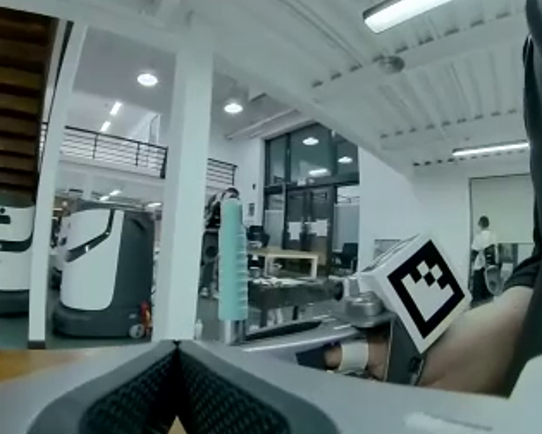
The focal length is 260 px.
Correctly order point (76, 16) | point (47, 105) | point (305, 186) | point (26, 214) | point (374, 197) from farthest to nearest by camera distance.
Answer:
point (305, 186), point (374, 197), point (47, 105), point (26, 214), point (76, 16)

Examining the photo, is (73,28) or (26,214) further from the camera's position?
(26,214)

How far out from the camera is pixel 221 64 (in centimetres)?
195.3

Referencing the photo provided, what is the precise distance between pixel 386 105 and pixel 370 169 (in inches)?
108.36

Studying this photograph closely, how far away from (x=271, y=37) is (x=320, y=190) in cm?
449.1

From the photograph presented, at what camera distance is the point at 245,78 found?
7.232ft

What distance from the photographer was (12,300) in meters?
1.28

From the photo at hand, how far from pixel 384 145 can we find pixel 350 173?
1.77 meters

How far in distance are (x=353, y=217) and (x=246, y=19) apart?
16.163 ft

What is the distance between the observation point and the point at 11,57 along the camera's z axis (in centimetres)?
114.2

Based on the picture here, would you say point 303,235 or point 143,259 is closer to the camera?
point 143,259

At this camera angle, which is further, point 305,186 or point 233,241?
point 305,186

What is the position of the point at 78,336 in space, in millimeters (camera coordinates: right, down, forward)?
(-1290, 891, 1383)

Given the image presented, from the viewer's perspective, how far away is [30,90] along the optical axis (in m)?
1.46

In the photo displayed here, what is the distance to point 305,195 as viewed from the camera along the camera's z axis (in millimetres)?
6480

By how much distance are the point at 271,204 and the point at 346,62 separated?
4.46 m

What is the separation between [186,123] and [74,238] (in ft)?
3.77

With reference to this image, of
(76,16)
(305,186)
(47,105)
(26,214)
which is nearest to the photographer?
(76,16)

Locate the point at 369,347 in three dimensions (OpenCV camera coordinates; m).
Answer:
(0.074, 0.090, 0.182)

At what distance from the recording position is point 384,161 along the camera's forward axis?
4378mm

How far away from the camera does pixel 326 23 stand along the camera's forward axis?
1868mm

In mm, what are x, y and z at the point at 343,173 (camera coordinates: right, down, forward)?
(1615, -950, 5983)

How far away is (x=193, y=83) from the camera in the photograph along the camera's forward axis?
1.65 metres
